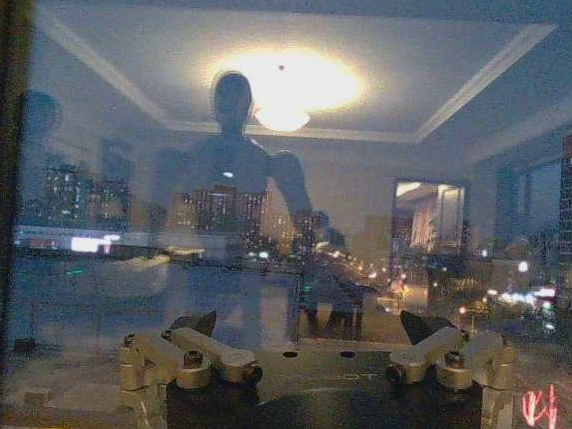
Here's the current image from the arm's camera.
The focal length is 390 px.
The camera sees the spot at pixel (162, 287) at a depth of 31.9 centimetres.
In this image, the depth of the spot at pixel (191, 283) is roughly 32.2 centimetres.
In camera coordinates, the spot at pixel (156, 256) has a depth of 32.4 centimetres.
